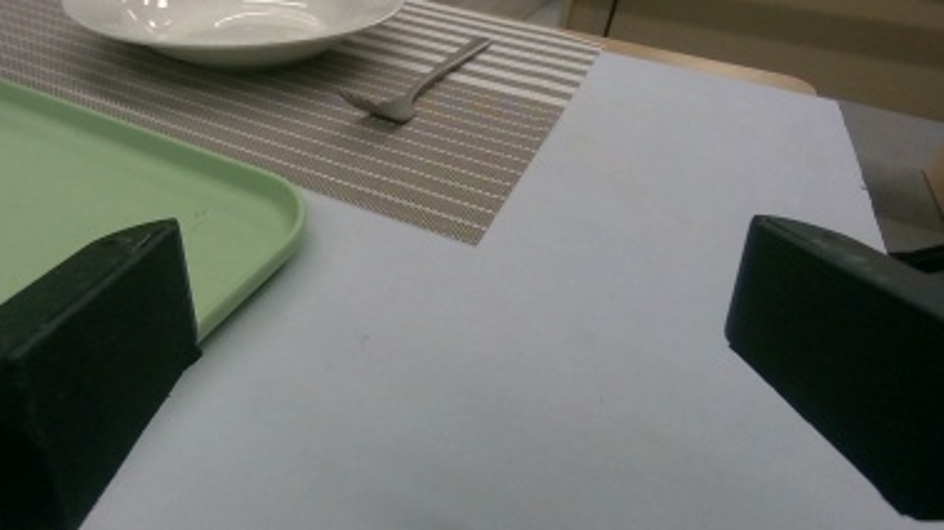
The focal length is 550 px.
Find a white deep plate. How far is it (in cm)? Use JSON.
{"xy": [243, 8], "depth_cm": 40.9}
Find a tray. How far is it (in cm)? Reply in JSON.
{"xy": [26, 176], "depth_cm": 23.7}
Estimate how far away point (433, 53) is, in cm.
38.9
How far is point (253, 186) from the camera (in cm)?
23.3
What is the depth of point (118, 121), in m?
0.26
